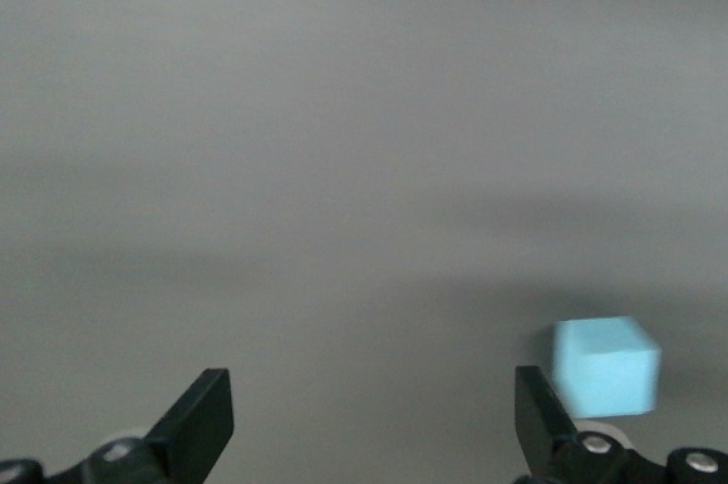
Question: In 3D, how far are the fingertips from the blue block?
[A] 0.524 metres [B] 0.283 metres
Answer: [B] 0.283 metres

